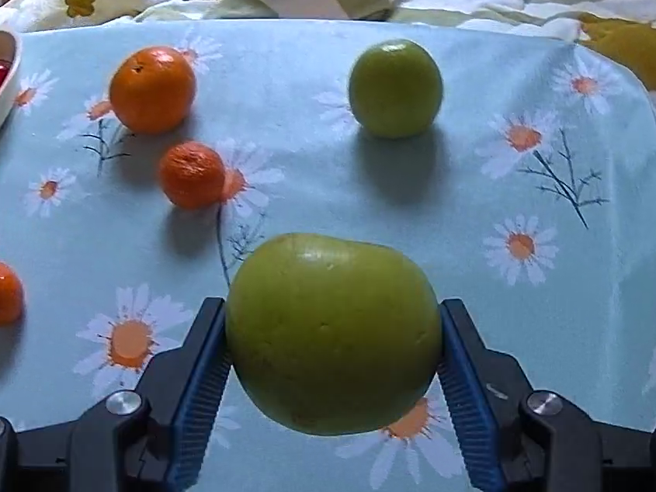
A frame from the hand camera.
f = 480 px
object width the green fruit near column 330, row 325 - 47 mm
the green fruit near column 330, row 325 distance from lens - 91 mm
